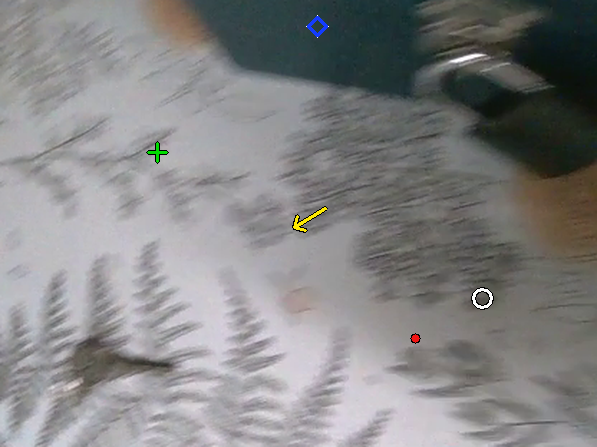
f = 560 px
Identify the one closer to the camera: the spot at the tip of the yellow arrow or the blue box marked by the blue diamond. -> the blue box marked by the blue diamond
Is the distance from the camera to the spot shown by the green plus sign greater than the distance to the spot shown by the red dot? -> yes
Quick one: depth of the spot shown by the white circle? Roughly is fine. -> about 7 in
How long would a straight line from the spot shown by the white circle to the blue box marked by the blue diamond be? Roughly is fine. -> about 4 in
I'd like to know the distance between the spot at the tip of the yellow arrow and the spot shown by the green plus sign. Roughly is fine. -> about 2 in
